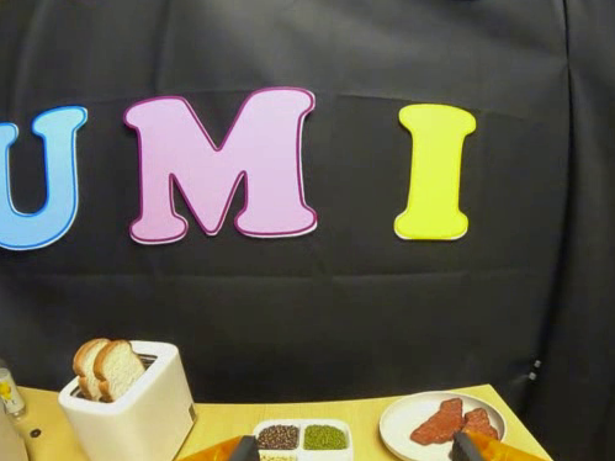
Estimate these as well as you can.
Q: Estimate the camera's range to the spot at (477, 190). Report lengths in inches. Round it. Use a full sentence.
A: The spot at (477, 190) has a depth from the camera of 30 in.
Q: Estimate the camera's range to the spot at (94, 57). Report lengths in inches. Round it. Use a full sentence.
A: The spot at (94, 57) has a depth from the camera of 25 in.
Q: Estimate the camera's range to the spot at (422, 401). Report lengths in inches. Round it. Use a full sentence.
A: The spot at (422, 401) has a depth from the camera of 23 in.
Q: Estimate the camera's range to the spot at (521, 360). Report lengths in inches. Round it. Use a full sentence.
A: The spot at (521, 360) has a depth from the camera of 32 in.
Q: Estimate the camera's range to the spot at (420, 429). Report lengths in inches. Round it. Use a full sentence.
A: The spot at (420, 429) has a depth from the camera of 20 in.
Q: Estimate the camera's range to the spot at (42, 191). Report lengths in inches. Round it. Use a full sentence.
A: The spot at (42, 191) has a depth from the camera of 26 in.
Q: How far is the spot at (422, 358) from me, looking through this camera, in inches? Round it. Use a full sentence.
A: Judging by eye, the spot at (422, 358) is 31 in from the camera.
